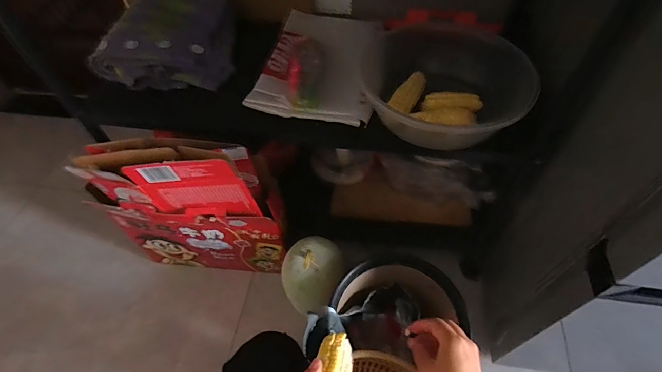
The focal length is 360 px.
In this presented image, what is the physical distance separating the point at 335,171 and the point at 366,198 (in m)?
0.127

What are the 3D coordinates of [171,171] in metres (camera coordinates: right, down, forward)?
(-0.279, -0.025, 0.638)

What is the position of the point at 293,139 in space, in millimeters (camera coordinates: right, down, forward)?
(-103, -127, 998)

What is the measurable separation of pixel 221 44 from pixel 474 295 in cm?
87.7

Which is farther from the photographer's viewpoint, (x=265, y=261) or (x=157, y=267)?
(x=157, y=267)

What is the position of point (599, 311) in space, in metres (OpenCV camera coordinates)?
(0.637, 0.298, 0.838)

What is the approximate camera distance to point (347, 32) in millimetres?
805

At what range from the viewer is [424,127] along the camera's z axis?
628 mm

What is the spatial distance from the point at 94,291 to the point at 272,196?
0.675m

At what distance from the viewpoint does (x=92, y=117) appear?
75.6 cm

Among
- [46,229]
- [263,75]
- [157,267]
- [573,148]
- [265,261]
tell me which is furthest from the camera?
[46,229]

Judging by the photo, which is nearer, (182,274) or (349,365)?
(349,365)

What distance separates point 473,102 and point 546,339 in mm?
619

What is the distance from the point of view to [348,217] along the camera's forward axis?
3.184 feet

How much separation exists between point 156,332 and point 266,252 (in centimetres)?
36.4

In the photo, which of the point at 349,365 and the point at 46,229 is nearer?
the point at 349,365

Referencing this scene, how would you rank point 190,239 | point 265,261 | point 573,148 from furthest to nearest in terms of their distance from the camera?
1. point 265,261
2. point 190,239
3. point 573,148

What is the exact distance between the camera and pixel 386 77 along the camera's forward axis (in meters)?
0.745

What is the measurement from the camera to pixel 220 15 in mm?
809

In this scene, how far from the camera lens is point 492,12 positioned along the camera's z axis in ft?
2.665

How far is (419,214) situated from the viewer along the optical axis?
953 millimetres

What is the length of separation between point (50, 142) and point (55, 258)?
0.515m

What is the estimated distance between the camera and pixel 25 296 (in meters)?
1.035
